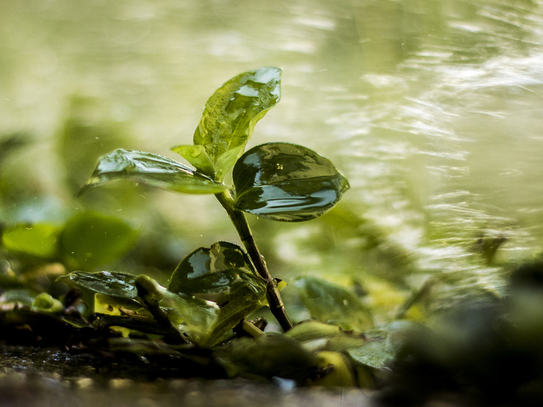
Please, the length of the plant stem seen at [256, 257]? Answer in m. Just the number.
0.041
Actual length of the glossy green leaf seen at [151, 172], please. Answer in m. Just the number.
0.030
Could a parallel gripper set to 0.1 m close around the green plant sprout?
Yes.
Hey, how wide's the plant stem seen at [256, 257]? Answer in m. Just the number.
0.003
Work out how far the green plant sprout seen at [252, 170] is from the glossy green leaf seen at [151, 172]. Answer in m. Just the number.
0.033
